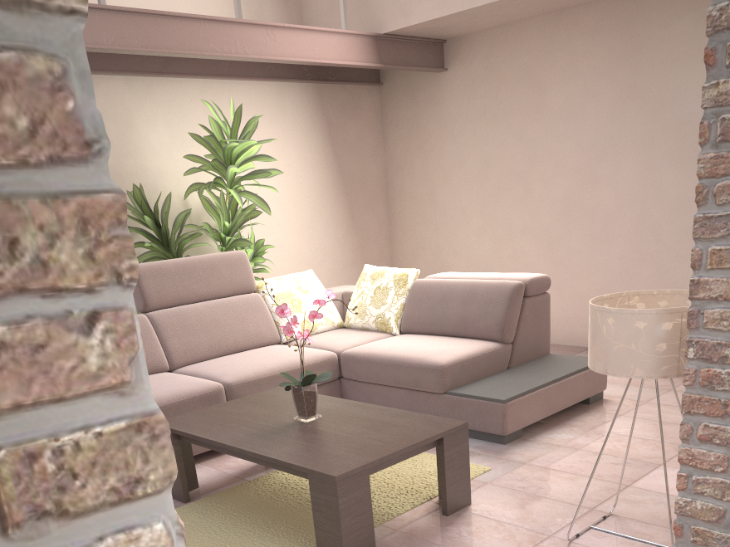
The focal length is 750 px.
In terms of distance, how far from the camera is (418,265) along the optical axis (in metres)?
6.80

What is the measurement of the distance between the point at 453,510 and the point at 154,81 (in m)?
3.78

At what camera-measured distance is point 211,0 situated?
5890 mm

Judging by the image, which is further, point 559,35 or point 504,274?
point 559,35

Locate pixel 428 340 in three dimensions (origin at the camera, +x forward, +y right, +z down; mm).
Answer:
(4340, 359, 374)

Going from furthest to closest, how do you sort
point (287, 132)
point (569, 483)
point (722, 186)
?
point (287, 132), point (569, 483), point (722, 186)

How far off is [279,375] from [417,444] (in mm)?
1529

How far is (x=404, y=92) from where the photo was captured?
264 inches

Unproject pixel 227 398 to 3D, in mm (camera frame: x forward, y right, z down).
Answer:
(3850, -709, 627)

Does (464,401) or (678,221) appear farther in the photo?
(678,221)

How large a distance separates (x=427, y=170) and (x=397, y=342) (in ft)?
8.41

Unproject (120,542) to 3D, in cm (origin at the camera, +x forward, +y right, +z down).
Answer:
(50, -17, 18)

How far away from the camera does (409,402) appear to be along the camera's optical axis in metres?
4.01

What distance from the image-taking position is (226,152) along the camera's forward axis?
4.99 m

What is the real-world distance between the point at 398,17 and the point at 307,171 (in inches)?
50.4

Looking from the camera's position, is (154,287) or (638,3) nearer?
(154,287)

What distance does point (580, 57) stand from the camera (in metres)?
5.56

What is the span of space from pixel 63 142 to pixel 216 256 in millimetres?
4261

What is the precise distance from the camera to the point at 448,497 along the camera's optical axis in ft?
9.23

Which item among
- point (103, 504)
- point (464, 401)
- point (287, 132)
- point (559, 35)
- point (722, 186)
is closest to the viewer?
point (103, 504)

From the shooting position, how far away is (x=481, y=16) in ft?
18.4

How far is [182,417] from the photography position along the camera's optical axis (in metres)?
3.32

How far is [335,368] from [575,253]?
7.46 feet
